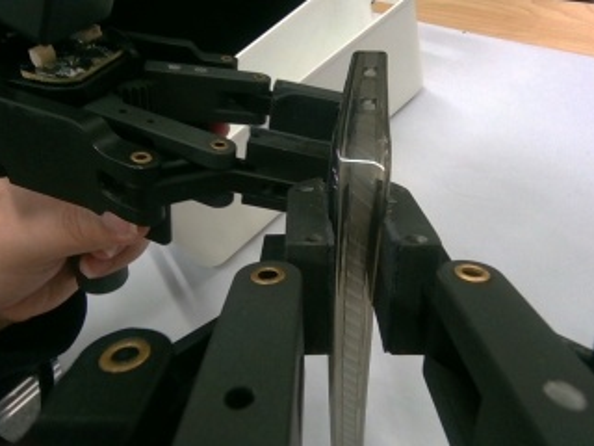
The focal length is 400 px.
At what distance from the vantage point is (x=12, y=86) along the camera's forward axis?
0.389 ft

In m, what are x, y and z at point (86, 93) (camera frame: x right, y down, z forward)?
(-0.066, -0.041, 0.129)

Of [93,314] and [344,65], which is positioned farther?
[93,314]

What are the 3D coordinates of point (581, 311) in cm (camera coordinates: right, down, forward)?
(15.8, 4.9, 21.5)

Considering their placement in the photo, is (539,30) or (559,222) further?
(539,30)

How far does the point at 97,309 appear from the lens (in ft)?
1.22

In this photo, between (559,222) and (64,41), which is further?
(559,222)

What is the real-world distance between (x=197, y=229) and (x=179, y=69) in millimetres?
158

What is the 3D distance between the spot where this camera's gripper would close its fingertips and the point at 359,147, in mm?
38

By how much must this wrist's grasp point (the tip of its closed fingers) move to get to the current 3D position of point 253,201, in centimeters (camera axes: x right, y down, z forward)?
(-2.9, -1.3, 2.2)

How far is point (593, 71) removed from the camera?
1.024 ft

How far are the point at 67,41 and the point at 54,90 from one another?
40 millimetres

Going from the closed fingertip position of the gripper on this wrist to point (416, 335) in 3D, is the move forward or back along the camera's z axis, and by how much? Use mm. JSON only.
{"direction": "back", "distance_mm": 32}

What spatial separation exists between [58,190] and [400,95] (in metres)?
0.31

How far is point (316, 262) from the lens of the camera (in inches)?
2.95

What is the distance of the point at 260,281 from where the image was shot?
0.07 m

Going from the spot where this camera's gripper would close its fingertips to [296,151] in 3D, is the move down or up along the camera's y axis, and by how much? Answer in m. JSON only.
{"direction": "up", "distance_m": 0.028}

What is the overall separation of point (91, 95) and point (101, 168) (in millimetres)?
39

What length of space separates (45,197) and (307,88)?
0.347 ft

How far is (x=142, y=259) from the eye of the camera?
1.267 ft

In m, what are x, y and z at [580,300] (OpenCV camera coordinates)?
(0.160, 0.043, 0.218)

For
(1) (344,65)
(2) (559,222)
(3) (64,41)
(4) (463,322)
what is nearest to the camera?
(4) (463,322)

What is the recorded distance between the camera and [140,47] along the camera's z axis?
0.553ft

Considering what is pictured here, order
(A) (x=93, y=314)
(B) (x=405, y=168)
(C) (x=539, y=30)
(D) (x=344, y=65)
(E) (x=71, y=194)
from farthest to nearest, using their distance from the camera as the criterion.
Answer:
(C) (x=539, y=30), (A) (x=93, y=314), (B) (x=405, y=168), (D) (x=344, y=65), (E) (x=71, y=194)

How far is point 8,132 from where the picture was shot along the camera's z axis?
0.374 ft

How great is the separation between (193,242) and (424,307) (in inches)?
10.04

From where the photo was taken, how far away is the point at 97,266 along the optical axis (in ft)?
0.59
